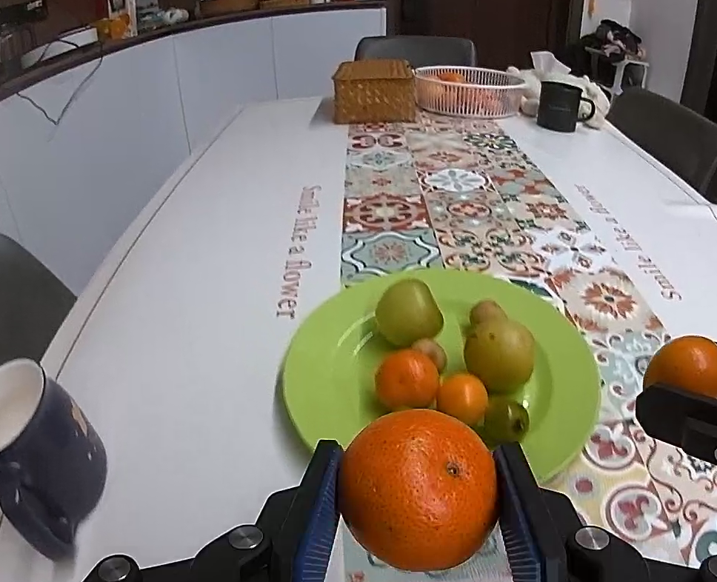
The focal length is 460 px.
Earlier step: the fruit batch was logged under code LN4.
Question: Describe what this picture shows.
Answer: A gripper holds an orange fruit in front of a green plate of assorted fruit on a long white table, with mugs, a woven box and a white basket also on the table.

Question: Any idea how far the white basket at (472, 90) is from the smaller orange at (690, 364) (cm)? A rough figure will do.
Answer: Approx. 84cm

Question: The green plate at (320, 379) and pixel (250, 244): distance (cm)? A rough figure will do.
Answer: Approx. 24cm

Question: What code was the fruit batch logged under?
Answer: LN4

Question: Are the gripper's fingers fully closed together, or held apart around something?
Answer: Held apart, around an orange fruit

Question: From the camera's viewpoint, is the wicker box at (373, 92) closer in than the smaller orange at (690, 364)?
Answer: No

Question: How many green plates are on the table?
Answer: One

